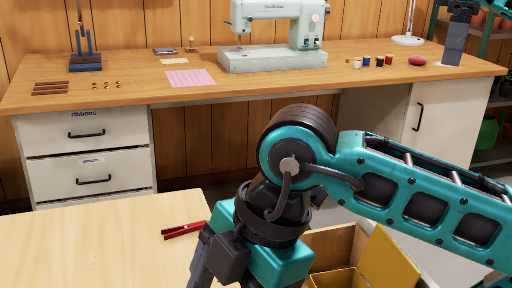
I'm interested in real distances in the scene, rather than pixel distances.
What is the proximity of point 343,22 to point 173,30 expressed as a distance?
88.1 cm

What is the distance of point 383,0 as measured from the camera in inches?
90.55

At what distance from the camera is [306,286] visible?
78.5 cm

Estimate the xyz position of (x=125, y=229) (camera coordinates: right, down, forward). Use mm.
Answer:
(-198, 130, 664)

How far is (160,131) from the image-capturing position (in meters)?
2.22

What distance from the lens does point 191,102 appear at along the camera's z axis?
7.065ft

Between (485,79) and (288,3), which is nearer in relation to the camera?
(288,3)

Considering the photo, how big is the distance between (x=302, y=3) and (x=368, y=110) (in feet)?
2.33

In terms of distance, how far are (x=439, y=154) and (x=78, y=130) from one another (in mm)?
1586

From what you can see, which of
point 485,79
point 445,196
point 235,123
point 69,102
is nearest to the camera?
point 445,196

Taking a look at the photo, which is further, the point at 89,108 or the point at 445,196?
the point at 89,108

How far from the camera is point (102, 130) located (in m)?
1.50

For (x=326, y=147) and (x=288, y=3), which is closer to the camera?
(x=326, y=147)

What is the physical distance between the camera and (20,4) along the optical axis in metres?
1.79

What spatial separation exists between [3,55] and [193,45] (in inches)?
31.85

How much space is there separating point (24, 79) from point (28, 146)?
27.9 cm

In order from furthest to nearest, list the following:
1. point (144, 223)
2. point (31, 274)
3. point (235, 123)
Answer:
point (235, 123)
point (144, 223)
point (31, 274)

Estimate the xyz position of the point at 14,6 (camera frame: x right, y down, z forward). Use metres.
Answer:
(-0.983, -0.560, 1.785)

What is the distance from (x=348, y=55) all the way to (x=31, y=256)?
5.596 ft

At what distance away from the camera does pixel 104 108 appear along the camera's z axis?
1479mm

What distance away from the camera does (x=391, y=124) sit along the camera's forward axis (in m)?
2.02

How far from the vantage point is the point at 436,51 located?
7.093 feet

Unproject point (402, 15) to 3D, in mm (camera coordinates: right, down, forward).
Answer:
(793, -696, 2375)
